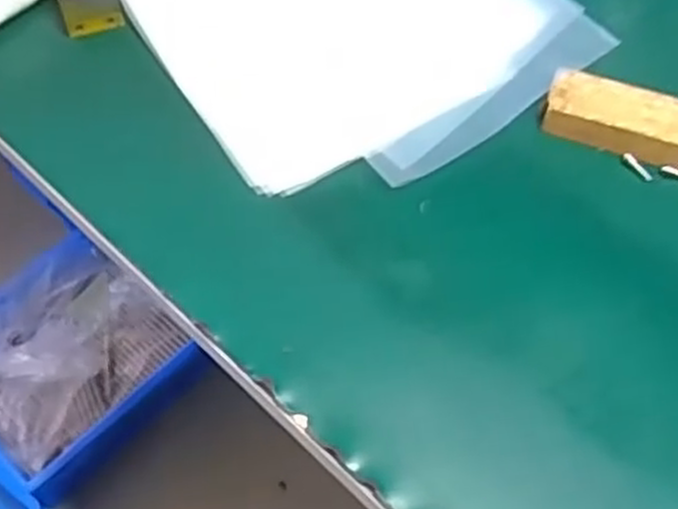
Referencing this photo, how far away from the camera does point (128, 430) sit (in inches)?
43.23

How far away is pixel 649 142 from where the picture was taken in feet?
1.76

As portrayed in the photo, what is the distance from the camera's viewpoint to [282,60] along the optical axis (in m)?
0.62

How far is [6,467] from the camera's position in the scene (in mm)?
1079

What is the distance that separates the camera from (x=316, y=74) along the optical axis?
60.8cm

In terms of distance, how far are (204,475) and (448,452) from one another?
0.70 metres

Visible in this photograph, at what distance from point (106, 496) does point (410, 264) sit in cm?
77.9

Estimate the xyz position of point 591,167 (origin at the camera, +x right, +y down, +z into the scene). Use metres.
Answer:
(0.166, -0.055, 0.551)

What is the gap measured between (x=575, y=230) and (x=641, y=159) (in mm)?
69

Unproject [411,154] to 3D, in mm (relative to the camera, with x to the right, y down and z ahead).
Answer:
(47, -64, 544)

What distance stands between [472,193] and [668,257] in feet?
0.42

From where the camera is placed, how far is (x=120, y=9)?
2.033 ft

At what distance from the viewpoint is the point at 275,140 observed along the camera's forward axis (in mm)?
556

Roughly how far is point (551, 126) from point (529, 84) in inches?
1.29

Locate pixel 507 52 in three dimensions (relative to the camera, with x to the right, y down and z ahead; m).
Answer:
(0.118, -0.140, 0.597)

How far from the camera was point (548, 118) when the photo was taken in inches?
22.03

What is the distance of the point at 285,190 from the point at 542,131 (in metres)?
0.18

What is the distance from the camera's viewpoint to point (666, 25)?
2.500ft
